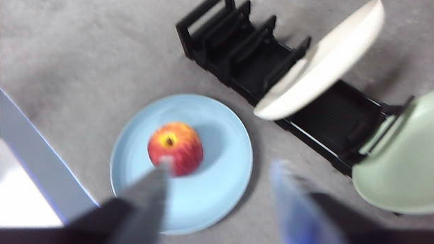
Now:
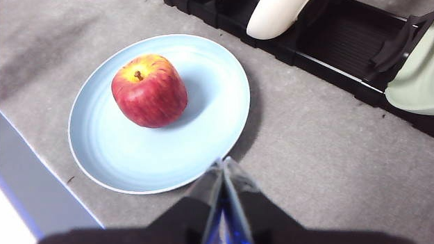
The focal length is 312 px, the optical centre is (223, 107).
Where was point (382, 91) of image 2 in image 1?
[351, 167]
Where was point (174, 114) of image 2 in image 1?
[193, 169]
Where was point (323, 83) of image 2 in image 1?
[309, 149]
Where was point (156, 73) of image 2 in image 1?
[183, 142]
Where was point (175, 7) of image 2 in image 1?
[194, 61]
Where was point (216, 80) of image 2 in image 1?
[226, 137]
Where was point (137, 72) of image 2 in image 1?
[169, 140]
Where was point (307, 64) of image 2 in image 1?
[298, 133]
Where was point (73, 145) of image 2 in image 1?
[114, 187]
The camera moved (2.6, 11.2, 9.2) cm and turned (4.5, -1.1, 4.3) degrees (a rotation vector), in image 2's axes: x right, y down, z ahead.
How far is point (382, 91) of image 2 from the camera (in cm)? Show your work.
Same point in image 1: (351, 167)
Lens distortion: small
Corrected for the turn = (351, 167) rotated by (-4.5, 1.1, -4.3) degrees = (366, 183)
Disparity in y = 183 - 91 = 92 px
Pixels from centre = 183 - 107 = 76 px
Depth = (focal length · move down - pixels from centre · move ahead) / disparity = (312 · 11.2 - 76 · 9.2) / 92 = (3494.4 - 699.2) / 92 = 2795.2 / 92 = 30.4 cm
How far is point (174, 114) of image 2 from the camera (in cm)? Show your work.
Same point in image 1: (193, 169)
Lens distortion: small
Corrected for the turn = (193, 169) rotated by (-4.5, 1.1, -4.3) degrees = (204, 197)
Disparity in y = 197 - 114 = 83 px
Pixels from centre = 197 - 107 = 90 px
Depth = (focal length · move down - pixels from centre · move ahead) / disparity = (312 · 11.2 - 90 · 9.2) / 83 = (3494.4 - 828) / 83 = 2666.4 / 83 = 32.1 cm
